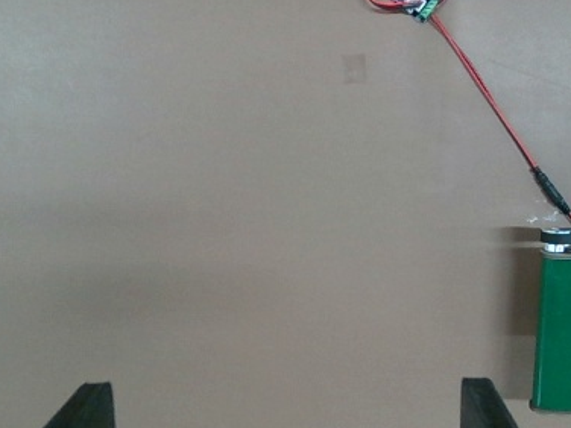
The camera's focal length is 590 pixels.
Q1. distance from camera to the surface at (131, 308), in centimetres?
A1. 64.8 cm.

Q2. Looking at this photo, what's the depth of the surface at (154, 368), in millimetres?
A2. Estimated at 657 mm.

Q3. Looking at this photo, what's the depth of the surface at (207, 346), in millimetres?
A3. 649 mm or so.

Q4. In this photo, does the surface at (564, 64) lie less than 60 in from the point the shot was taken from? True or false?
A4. true

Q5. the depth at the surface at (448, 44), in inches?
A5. Approximately 22.9 in.

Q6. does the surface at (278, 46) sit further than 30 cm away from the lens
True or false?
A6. true

